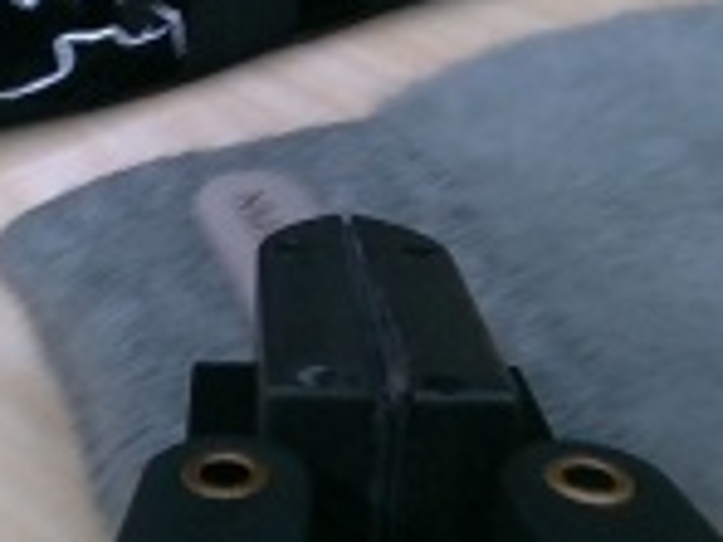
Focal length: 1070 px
[INFO] est. distance the spot at column 681, row 173 to the spot at column 310, row 476 (m): 0.117
[INFO] which farther the spot at column 2, row 339 vs the spot at column 407, row 495: spot at column 2, row 339
[INFO] sensor-to-spot at column 51, row 397 distance (m): 0.167
